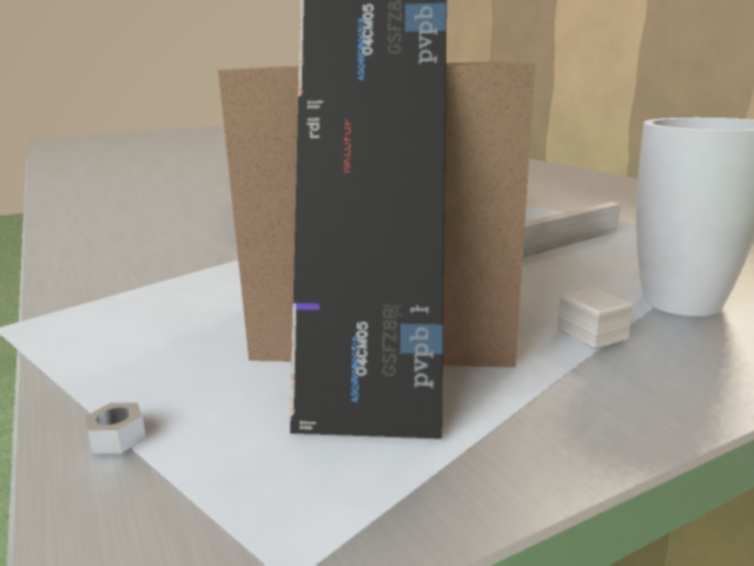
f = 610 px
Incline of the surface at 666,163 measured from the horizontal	88°
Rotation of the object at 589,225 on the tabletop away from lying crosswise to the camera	35°
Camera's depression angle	20°
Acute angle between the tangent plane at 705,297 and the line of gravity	14°
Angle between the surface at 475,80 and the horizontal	90°
